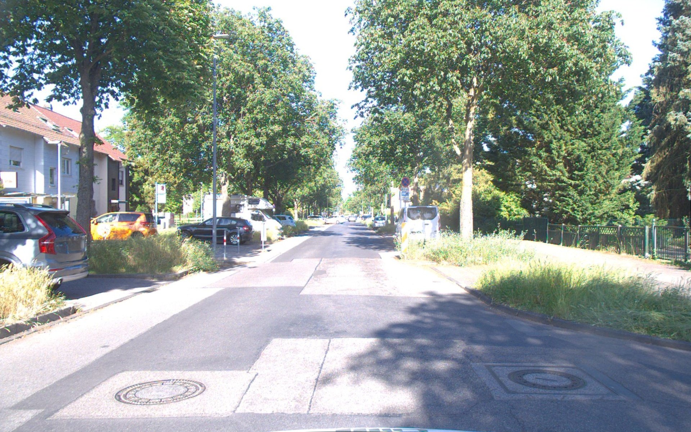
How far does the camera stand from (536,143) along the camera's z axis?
1071 inches

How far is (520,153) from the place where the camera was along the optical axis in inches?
1070

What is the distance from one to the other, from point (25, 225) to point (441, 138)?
26.0 metres

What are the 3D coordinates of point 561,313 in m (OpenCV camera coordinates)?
(3.25, 1.49, 8.99)

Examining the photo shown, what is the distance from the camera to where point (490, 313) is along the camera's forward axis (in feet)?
31.5

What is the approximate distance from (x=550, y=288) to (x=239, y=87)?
28500 mm

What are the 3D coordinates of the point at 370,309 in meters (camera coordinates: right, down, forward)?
(0.33, 1.54, 9.69)

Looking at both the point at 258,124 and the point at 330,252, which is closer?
the point at 330,252

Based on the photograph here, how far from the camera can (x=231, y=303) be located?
1044 cm

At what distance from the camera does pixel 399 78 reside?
16.4 meters

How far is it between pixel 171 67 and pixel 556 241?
19203 mm

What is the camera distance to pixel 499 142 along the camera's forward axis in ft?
93.9

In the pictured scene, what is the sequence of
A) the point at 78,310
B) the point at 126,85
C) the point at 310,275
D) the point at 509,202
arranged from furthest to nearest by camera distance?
the point at 509,202, the point at 126,85, the point at 310,275, the point at 78,310

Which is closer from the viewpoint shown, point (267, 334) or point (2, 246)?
point (267, 334)

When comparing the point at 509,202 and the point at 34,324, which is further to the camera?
the point at 509,202

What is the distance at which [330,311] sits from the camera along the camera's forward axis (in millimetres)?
9453

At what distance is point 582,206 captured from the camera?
85.3 ft

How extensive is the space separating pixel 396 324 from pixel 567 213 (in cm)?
2268

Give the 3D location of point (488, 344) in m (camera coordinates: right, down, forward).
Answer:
(1.68, 1.53, 7.08)

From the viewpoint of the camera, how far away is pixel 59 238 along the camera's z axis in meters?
10.6

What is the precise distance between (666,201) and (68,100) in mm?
28829

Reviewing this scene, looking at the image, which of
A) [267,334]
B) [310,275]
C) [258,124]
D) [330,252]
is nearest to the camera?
[267,334]

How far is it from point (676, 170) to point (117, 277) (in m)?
28.3
